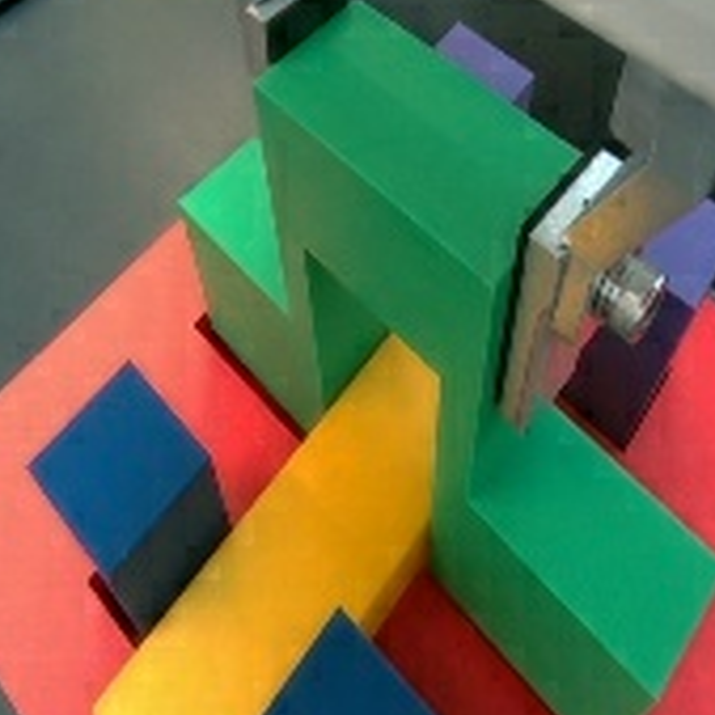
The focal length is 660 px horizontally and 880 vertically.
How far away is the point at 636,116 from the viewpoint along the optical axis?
0.09 meters

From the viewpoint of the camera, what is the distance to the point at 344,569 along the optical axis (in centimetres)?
16.7

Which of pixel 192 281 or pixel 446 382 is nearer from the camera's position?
pixel 446 382

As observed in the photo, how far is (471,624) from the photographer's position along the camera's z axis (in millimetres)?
190

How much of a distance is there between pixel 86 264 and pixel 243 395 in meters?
0.14

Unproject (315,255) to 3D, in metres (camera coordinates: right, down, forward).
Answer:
(-0.009, -0.017, 0.152)

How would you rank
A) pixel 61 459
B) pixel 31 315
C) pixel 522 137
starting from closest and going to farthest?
1. pixel 522 137
2. pixel 61 459
3. pixel 31 315

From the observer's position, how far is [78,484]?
149 millimetres

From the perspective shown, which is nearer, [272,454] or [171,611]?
[171,611]

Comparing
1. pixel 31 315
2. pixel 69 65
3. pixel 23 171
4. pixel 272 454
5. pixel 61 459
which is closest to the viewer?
pixel 61 459

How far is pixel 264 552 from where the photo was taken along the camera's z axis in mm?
169

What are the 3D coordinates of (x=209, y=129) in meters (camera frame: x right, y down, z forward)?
(-0.077, -0.090, 0.354)

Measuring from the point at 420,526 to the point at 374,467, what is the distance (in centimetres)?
1.8

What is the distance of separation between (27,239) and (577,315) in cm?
29.0

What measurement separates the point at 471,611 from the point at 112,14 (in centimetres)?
34.0

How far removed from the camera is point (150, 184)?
33.7 cm

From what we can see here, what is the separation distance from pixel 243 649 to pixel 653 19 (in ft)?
0.44

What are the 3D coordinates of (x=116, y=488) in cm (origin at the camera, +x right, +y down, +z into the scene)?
(-5.4, 2.2, 15.0)

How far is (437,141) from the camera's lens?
0.13m

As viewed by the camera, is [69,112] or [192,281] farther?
[69,112]

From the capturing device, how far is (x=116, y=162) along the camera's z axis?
34.3 centimetres

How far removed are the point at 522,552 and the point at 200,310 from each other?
139mm

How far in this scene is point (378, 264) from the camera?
5.22 inches
